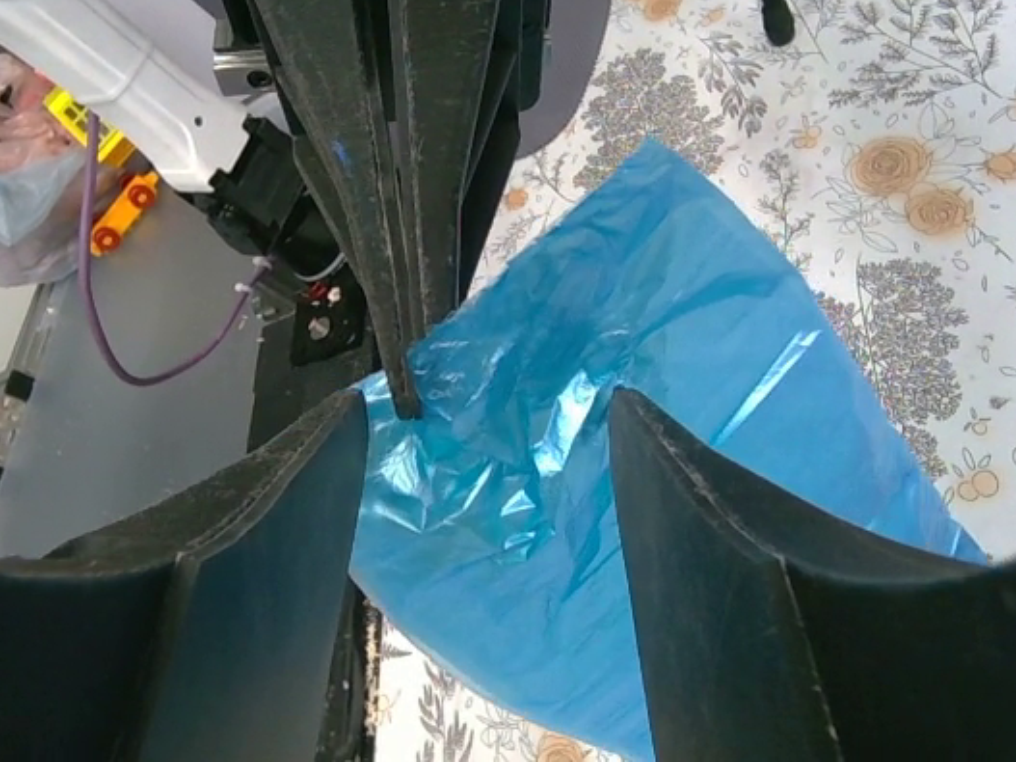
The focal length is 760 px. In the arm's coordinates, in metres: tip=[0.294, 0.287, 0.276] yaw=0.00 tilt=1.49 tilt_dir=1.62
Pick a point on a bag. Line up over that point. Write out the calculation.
Bag: pixel (486, 550)
Where the gripper would land: (487, 404)
Error right in the image ≈ -0.013 m
Error up in the image ≈ -0.020 m
Image right, in the arm's axes = (cos(yaw), sin(yaw)) = (cos(0.00), sin(0.00)) = (1.000, 0.000)
Image up, in the arm's axes = (-sin(yaw), cos(yaw)) = (0.000, 1.000)
Move = error right × image right + error up × image up = -0.013 × (1.000, 0.000) + (-0.020) × (0.000, 1.000) = (-0.013, -0.020) m
Goal = tip + move = (0.294, 0.287) + (-0.013, -0.020) = (0.281, 0.267) m
Distance to move = √((-0.013)² + (-0.020)²) = 0.024 m
Lined up before the move (within 0.02 m)? 0.024 ≥ 0.02, so no
